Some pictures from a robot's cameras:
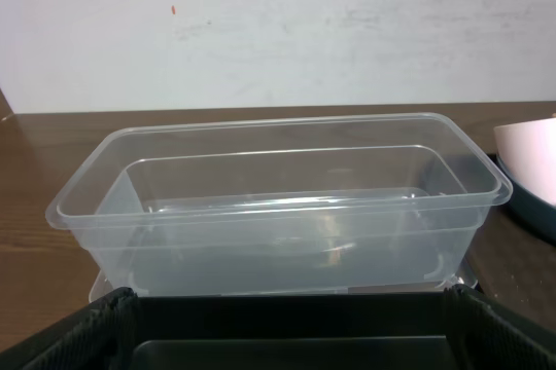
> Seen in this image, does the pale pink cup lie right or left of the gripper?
Right.
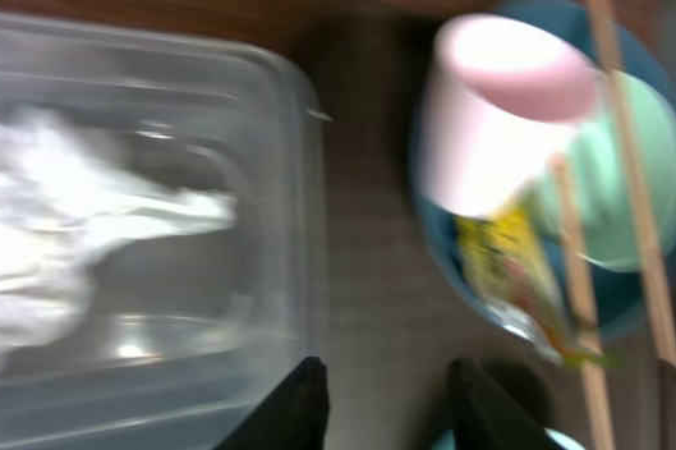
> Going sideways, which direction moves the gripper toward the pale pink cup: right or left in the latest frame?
Right.
